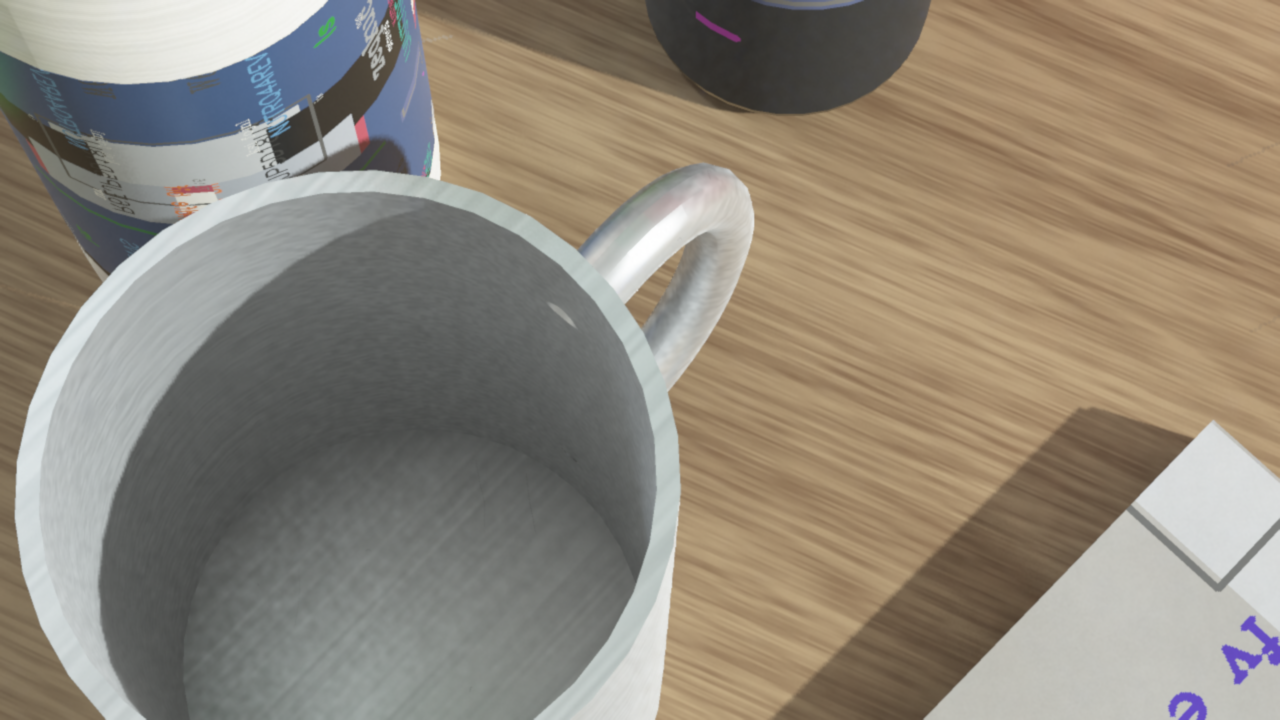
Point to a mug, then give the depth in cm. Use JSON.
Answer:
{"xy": [374, 455], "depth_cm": 41.6}

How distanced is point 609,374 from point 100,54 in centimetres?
8.0

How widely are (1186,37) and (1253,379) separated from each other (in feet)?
0.221

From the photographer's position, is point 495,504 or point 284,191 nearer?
point 284,191

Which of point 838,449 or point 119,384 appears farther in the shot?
point 838,449

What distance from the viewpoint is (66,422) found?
31.3cm

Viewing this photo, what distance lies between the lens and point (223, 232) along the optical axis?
318 mm

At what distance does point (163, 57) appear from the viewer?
1.039 ft

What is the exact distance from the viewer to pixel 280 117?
0.345m

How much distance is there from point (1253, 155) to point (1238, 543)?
0.078m

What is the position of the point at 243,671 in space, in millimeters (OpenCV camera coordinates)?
(-67, 52, 403)

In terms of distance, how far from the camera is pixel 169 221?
370 millimetres

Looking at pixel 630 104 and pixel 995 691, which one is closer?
pixel 995 691

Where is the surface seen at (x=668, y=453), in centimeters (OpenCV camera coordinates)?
(0.4, 1.2, 30.5)

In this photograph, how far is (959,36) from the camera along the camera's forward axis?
447 millimetres

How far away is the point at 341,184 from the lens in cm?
31.7

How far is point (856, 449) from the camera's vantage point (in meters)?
0.421

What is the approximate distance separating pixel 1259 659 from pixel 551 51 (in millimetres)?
167
